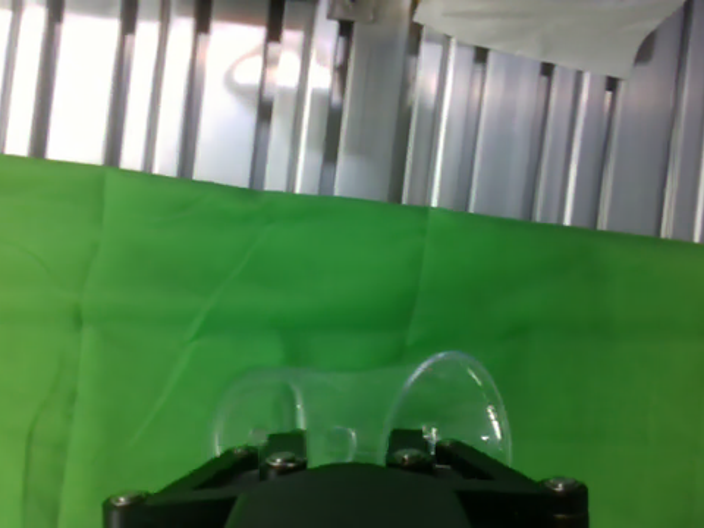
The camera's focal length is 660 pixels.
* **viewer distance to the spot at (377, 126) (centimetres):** 37.4
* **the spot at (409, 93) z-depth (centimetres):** 37.6
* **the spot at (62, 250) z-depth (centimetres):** 35.8
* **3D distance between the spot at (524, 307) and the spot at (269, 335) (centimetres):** 14.5
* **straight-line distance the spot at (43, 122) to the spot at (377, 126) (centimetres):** 18.2
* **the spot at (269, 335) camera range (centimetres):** 36.9
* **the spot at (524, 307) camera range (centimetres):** 37.6
